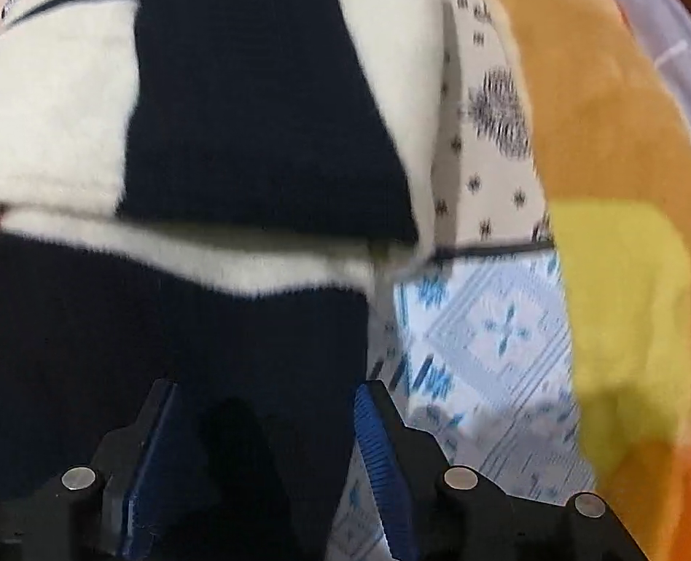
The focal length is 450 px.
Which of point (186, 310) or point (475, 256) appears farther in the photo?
point (475, 256)

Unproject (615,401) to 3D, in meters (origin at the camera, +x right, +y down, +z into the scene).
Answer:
(0.115, 0.048, 0.159)

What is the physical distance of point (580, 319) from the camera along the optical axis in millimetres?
175

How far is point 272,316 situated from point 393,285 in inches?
2.37

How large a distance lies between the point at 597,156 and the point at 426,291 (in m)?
0.105

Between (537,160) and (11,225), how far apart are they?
232 mm

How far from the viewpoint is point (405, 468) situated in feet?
0.269

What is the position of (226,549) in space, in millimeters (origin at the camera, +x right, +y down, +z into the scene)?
(-28, 71, 100)

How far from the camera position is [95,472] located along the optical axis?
0.225 ft

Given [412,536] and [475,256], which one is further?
[475,256]

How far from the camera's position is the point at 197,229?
0.156 meters

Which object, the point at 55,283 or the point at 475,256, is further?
the point at 475,256

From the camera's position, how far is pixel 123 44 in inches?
6.73

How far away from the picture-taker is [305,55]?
0.549 feet

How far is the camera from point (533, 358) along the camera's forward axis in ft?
0.576

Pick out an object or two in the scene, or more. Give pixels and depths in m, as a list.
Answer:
- blanket (629,210): 0.170 m

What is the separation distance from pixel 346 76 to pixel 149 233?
0.096 m

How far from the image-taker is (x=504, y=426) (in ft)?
0.552
